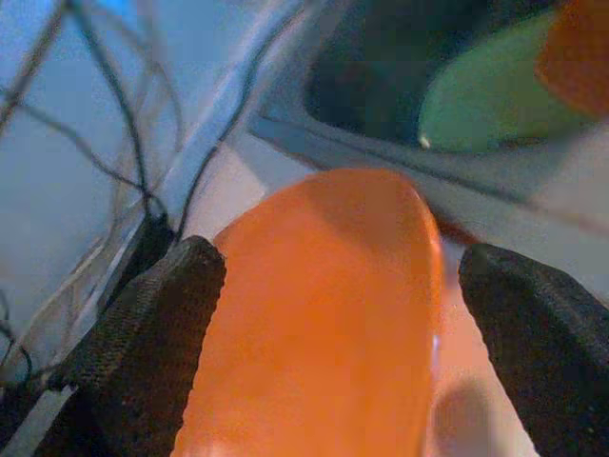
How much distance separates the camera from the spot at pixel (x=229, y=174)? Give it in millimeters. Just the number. 411
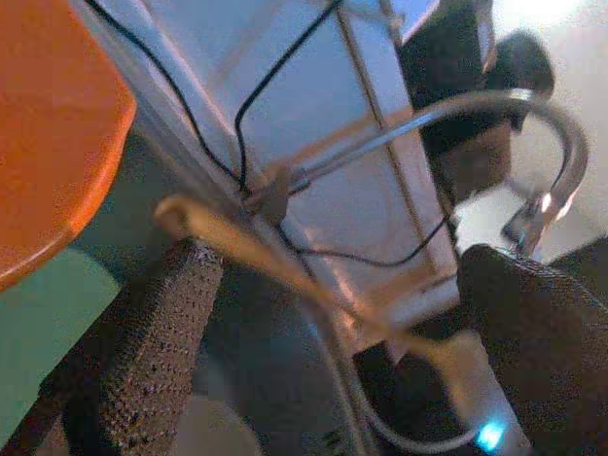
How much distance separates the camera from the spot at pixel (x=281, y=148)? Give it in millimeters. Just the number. 489
